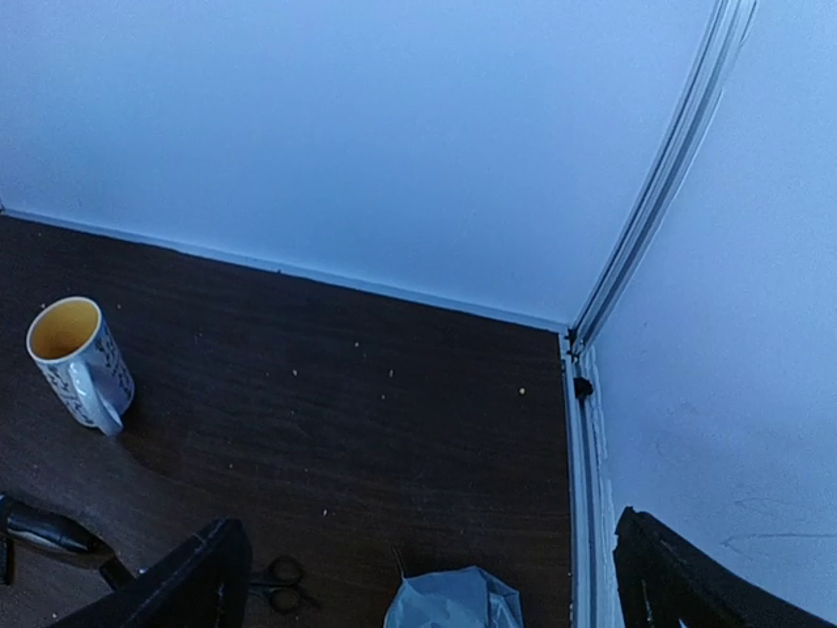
**If someone at the camera is told to take the leftmost of the two, which do they pick, the patterned mug or the scissors?
[A] the patterned mug
[B] the scissors**
[A] the patterned mug

**If the photo were cut vertically halfway between the patterned mug and the scissors, would the patterned mug be on the left or right piece?
[A] left
[B] right**
[A] left

**If you read the image row by row starting at the bottom edge, which of the patterned mug or the scissors comes up first?
[A] the patterned mug
[B] the scissors**
[B] the scissors

**Sweeping a ruler's edge top-to-bottom across the picture, which object does it meet first, the scissors or the patterned mug?
[A] the patterned mug
[B] the scissors**
[A] the patterned mug

